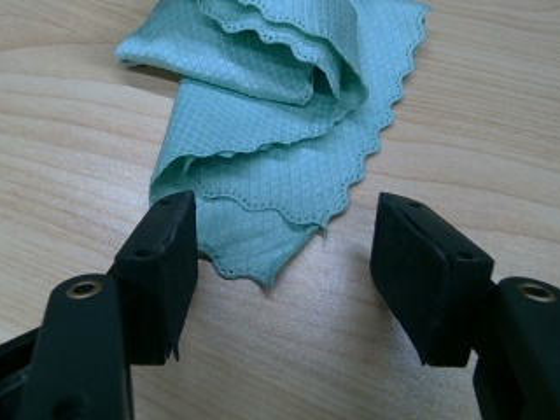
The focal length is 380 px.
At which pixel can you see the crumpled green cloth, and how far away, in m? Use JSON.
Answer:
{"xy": [279, 132], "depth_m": 0.126}

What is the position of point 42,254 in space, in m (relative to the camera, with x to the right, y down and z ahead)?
(-0.070, 0.013, 0.107)

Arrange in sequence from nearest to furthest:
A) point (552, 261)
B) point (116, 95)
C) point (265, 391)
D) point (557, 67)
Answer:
point (265, 391), point (552, 261), point (116, 95), point (557, 67)

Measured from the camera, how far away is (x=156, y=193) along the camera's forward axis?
11.4cm

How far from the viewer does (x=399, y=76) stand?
0.478 feet

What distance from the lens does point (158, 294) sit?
0.067 m

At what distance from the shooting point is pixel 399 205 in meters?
0.087

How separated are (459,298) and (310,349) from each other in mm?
44

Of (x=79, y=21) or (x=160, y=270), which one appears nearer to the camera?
(x=160, y=270)

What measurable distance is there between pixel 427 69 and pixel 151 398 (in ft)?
0.496

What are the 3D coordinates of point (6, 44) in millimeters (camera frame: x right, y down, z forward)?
(-114, -69, 149)

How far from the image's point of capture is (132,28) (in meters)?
0.158

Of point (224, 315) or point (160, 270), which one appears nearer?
point (160, 270)

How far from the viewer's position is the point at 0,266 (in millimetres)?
104

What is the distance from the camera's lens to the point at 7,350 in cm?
5.8

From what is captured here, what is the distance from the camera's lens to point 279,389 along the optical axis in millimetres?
94

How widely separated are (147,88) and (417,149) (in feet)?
0.332

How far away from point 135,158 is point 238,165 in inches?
1.41
